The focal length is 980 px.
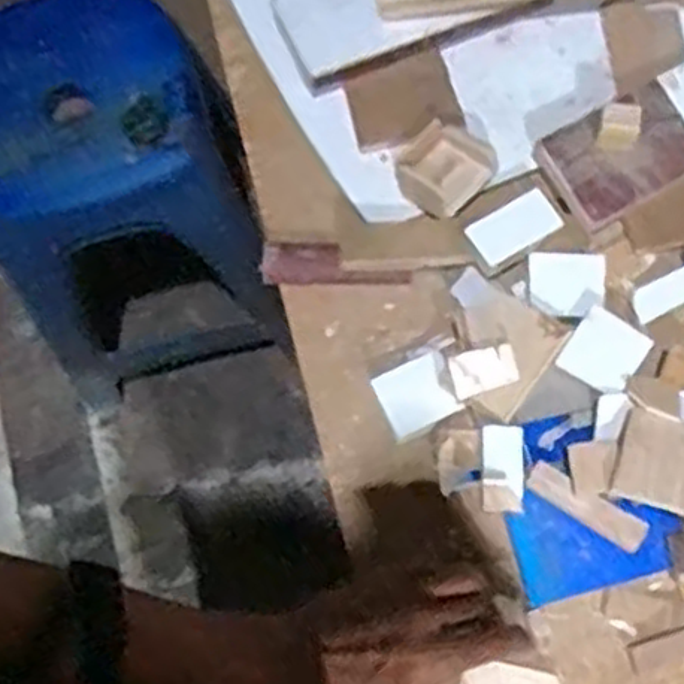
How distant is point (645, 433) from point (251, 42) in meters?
0.371

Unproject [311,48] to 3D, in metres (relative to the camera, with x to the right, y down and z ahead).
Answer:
(-0.017, -0.191, 0.683)

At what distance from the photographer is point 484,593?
0.544 m

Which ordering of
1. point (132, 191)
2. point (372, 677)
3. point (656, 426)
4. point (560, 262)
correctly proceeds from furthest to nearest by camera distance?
1. point (132, 191)
2. point (560, 262)
3. point (656, 426)
4. point (372, 677)

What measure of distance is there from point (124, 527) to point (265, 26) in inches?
34.15

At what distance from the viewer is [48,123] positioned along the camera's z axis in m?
1.046

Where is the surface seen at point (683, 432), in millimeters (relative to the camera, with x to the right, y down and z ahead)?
(208, 55, 572)

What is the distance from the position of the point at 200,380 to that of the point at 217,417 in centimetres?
5.6

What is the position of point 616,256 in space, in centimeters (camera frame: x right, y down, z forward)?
(18.6, -5.7, 65.3)

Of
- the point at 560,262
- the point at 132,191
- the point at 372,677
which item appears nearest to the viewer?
the point at 372,677

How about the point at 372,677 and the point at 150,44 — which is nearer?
the point at 372,677

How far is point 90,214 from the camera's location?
3.495ft

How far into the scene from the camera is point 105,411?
4.561 feet

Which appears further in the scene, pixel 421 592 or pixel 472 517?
pixel 472 517

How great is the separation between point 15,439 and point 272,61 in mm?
882

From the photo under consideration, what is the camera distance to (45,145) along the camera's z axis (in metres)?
1.035

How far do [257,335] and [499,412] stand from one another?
2.646 feet

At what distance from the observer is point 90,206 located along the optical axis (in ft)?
3.458

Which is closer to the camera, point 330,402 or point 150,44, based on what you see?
point 330,402

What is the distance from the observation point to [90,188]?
1037 mm

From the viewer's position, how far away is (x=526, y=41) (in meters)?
0.694

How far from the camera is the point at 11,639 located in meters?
0.453

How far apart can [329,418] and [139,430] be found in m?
0.797
